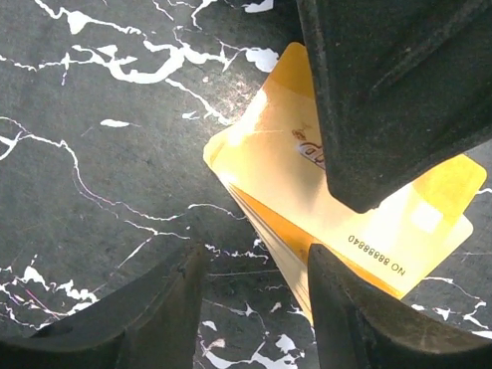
the orange credit card at (294, 172) sideways correction: 1.4 cm right.
fingertip approach distance the orange credit card at (294, 172): 2.4 cm.
